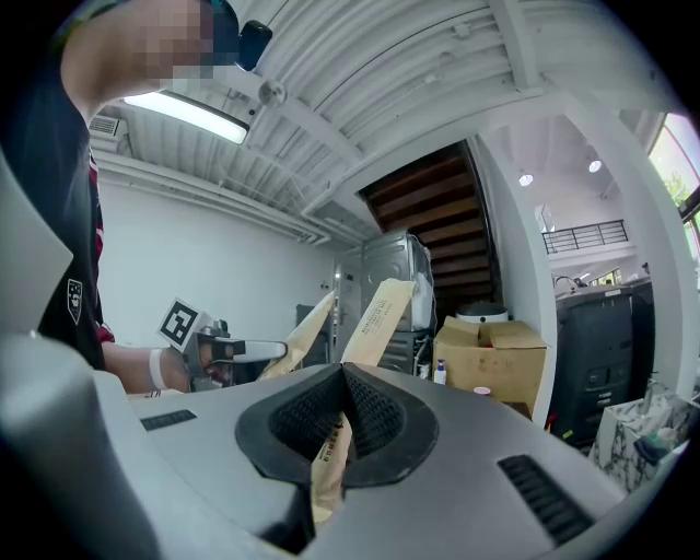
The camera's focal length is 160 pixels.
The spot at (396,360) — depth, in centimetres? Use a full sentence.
Along the camera's viewing axis, the spot at (396,360) is 116.4 centimetres out.

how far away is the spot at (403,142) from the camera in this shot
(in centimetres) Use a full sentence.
The spot at (403,142) lies at roughly 115.4 centimetres from the camera.

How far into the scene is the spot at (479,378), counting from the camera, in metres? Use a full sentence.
The depth of the spot at (479,378) is 0.575 metres.

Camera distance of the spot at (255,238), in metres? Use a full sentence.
In camera coordinates, the spot at (255,238) has a depth of 2.209 metres.

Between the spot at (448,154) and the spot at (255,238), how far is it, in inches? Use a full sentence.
The actual distance between the spot at (255,238) and the spot at (448,154) is close to 103.7 inches.

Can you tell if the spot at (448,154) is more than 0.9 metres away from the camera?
yes

